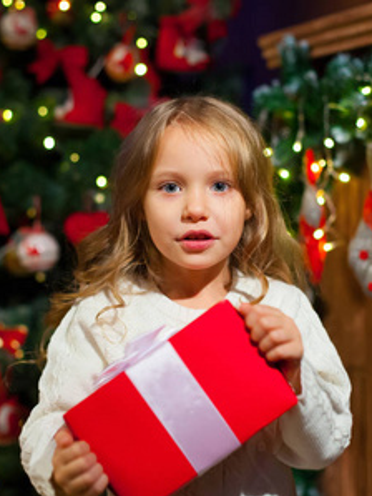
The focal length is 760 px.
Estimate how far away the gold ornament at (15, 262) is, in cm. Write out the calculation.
Edges: (8, 249), (24, 276)
Real span ≈ 8.9 cm
Apparent span = √((24 − 8)² + (276 − 249)²) = 31 px
Distance from the camera = focal length × real span ÷ apparent span = 760 × 8.9 ÷ 31 = 218.2 cm
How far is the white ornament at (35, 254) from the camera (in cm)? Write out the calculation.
Edges: (15, 250), (60, 250)
Real span ≈ 12.5 cm
Apparent span = 60 − 15 = 45 px
Distance from the camera = focal length × real span ÷ apparent span = 760 × 12.5 ÷ 45 = 211.1 cm
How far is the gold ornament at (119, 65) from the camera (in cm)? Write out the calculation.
Edges: (121, 42), (121, 82)
Real span ≈ 11.8 cm
Apparent span = 82 − 42 = 40 px
Distance from the camera = focal length × real span ÷ apparent span = 760 × 11.8 ÷ 40 = 224.2 cm
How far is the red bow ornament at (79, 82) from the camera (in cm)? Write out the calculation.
Edges: (46, 39), (84, 126)
Real span ≈ 28.1 cm
Apparent span = √((84 − 46)² + (126 − 39)²) = 95 px
Distance from the camera = focal length × real span ÷ apparent span = 760 × 28.1 ÷ 95 = 224.8 cm
